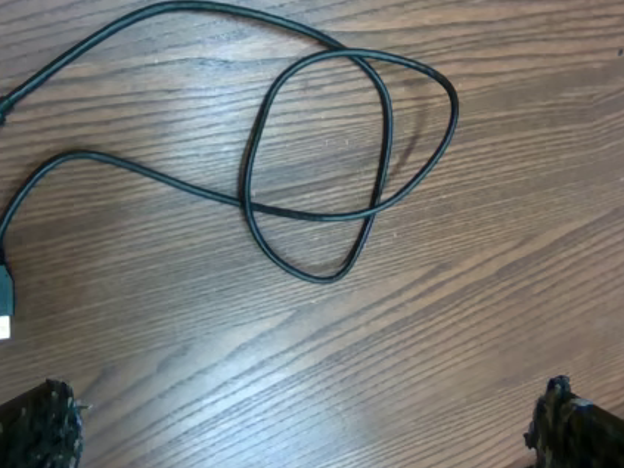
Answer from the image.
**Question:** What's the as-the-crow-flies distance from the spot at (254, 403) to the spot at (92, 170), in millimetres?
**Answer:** That's roughly 174 millimetres.

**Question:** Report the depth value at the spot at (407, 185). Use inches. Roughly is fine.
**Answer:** It's roughly 12 inches from the lens.

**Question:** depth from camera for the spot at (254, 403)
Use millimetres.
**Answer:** That's 312 millimetres.

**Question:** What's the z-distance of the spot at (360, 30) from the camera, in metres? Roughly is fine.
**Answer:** The depth is 0.28 metres.

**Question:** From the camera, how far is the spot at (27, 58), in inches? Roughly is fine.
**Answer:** 9 inches.

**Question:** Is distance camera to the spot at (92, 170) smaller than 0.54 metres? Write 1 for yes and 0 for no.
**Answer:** 1

